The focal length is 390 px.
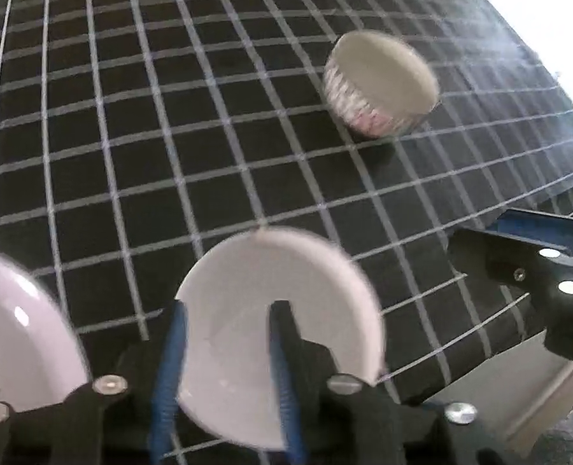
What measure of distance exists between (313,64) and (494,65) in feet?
0.990

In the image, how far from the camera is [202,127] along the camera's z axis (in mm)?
305

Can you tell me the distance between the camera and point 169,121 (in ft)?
0.982

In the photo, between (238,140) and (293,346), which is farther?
(238,140)

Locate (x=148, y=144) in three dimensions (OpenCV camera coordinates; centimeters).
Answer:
(-10.8, -7.0, 28.7)

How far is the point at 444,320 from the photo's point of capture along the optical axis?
0.974ft

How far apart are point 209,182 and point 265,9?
23.7cm

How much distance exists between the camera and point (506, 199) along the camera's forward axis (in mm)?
367

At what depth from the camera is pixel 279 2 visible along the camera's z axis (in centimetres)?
39.6

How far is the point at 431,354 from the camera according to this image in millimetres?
283

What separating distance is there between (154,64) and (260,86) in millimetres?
101

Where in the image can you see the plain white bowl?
(237, 312)

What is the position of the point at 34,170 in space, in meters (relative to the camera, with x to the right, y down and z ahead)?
(-0.194, -0.047, 0.253)

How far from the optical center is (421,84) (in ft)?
1.047

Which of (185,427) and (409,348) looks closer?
(185,427)

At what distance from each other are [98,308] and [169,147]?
135mm

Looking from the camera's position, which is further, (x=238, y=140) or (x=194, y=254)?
(x=238, y=140)

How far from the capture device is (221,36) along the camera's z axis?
352 millimetres
